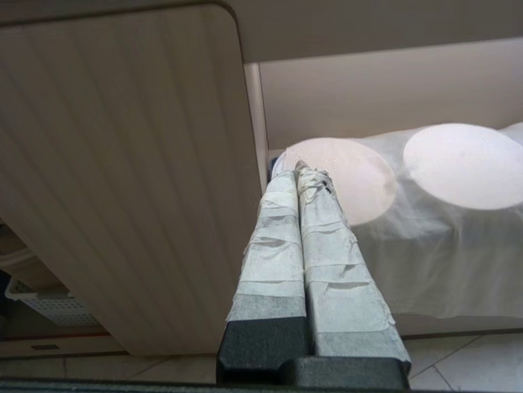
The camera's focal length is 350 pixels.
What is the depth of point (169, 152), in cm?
43.6
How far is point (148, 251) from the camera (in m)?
0.584
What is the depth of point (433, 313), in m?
0.722
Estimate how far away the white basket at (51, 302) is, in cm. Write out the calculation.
Physical size ≈ 22.8 cm
Opposite edges: (10, 280), (94, 325)
Size in pixels = √((94 - 10)² + (325 - 280)²) = 95 px
Depth = focal length · physical size / size in pixels = 350 · 22.8 / 95 = 84.0 cm
